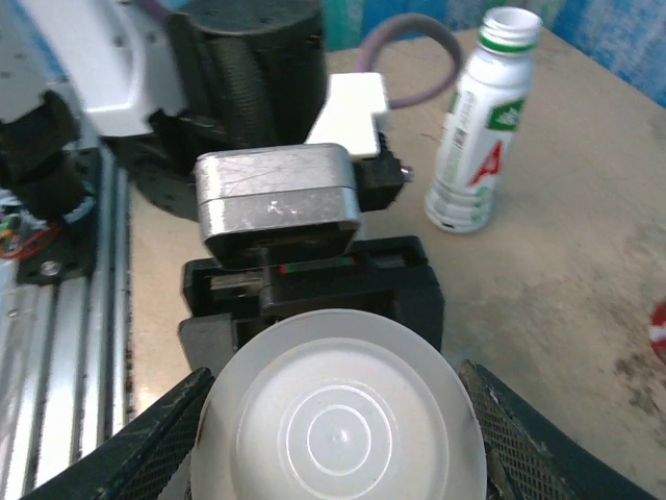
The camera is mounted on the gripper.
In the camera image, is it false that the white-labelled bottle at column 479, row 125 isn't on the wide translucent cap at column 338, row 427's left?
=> No.
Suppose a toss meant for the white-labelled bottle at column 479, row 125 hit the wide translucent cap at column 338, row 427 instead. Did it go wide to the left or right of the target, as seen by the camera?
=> Left.
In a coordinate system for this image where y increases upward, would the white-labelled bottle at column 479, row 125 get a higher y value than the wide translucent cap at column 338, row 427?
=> Yes.
